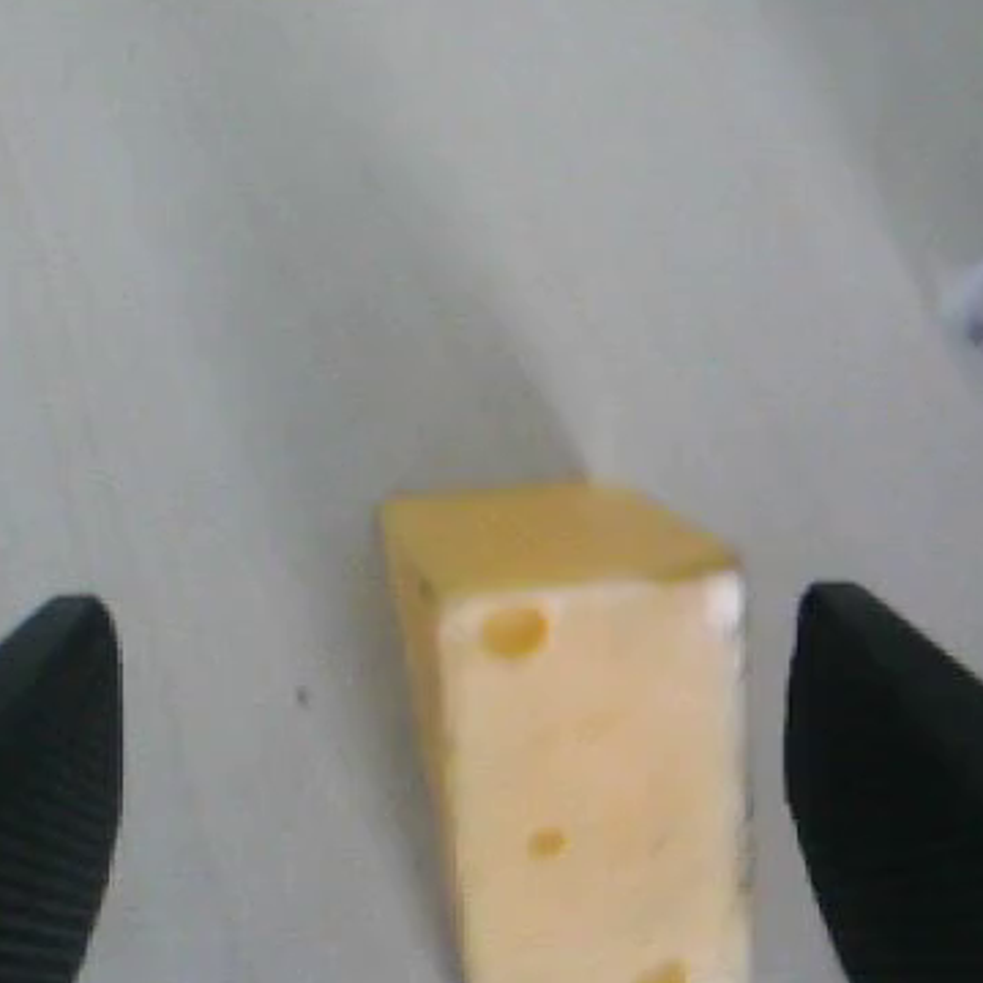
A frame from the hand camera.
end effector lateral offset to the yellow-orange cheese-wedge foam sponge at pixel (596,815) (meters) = 0.014 right
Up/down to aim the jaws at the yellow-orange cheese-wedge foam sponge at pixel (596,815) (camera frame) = down
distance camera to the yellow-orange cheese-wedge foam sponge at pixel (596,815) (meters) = 0.140
